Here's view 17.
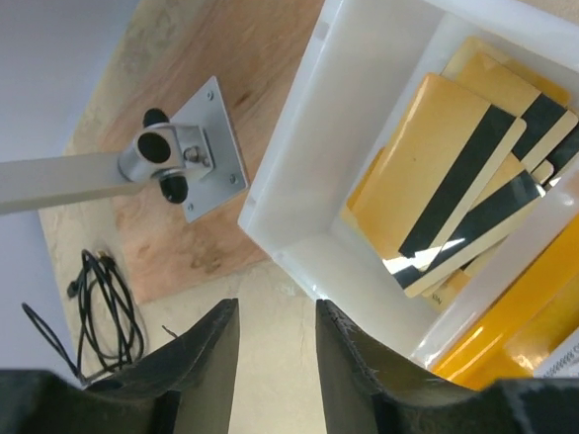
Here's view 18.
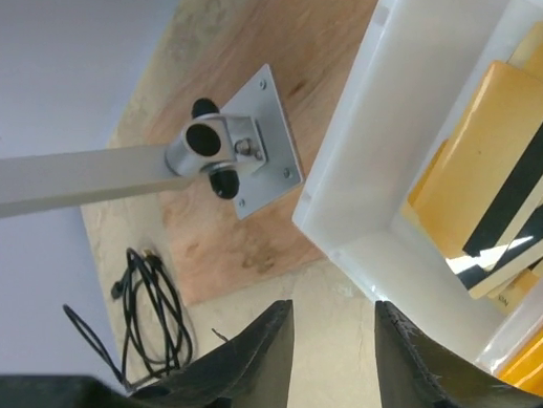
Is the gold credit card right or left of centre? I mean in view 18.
right

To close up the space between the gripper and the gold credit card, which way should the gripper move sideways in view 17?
right

